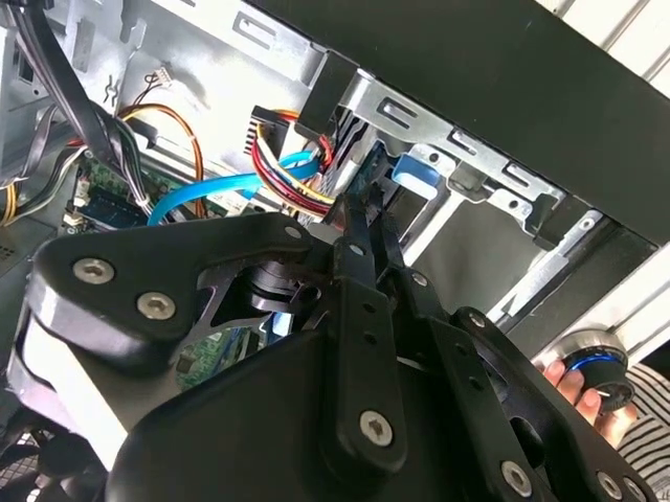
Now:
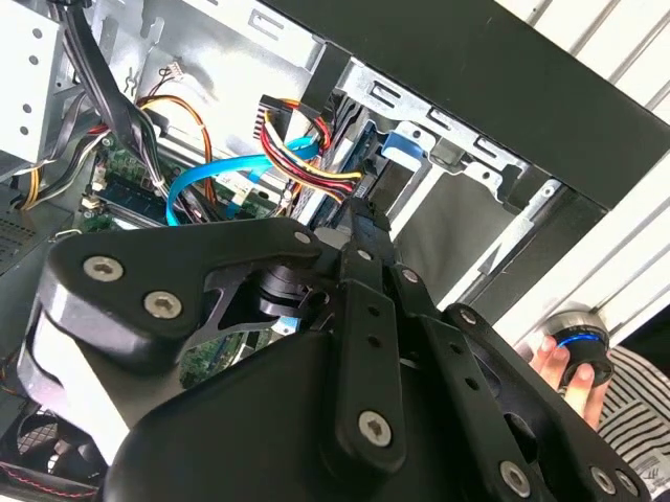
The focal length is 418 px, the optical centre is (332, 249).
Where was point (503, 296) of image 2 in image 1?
[530, 340]
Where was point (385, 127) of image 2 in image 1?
[397, 149]
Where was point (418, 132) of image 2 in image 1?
[435, 155]
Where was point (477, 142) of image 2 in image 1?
[507, 169]
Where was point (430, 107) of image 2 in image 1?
[452, 128]
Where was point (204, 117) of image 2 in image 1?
[195, 128]
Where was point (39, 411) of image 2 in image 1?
[20, 440]
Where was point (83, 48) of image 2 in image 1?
[45, 56]
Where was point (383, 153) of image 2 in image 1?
[394, 177]
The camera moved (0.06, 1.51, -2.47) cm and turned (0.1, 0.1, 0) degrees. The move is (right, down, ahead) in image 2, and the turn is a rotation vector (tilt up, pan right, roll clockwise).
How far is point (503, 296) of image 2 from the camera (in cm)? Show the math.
Match in image 1: (530, 340)
Lens distortion: small
With the camera's turn undone = (530, 340) rotated by (-0.1, -0.1, 0) degrees = (529, 341)
Shift in y = 341 − 296 = 45 px
Pixels from centre = 341 − 249 = 92 px
Depth = (focal length × move down − pixels from centre × move ahead) / shift = (418 × 1.51 − 92 × (-2.47)) / 45 = (631.18 − (-227.24)) / 45 = 858.42 / 45 = 19.1 cm
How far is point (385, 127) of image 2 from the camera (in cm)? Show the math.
Match in image 1: (397, 149)
Lens distortion: small
With the camera's turn undone = (397, 149) rotated by (-0.1, -0.1, 0) degrees = (396, 150)
Shift in y = 150 − 127 = 23 px
Pixels from centre = 150 − 249 = -99 px
Depth = (focal length × move down − pixels from centre × move ahead) / shift = (418 × 1.51 − (-99) × (-2.47)) / 23 = (631.18 − 244.53) / 23 = 386.65 / 23 = 16.8 cm
